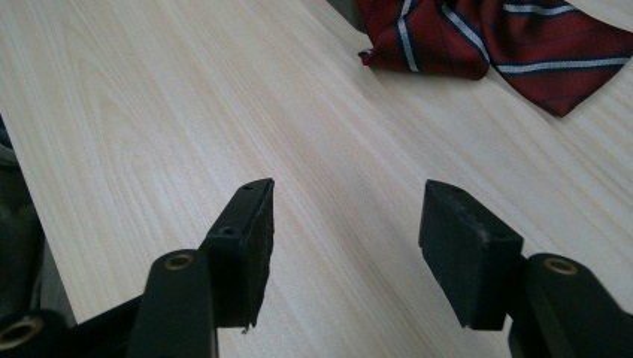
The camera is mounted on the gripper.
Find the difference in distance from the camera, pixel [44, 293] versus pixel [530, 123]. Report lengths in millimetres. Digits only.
89
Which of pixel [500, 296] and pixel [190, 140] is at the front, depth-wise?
pixel [500, 296]
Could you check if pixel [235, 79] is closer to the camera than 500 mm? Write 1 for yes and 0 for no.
1
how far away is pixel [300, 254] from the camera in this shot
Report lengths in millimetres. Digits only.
171
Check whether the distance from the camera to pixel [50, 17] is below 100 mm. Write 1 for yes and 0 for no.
0
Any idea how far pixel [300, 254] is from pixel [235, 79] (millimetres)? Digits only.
117
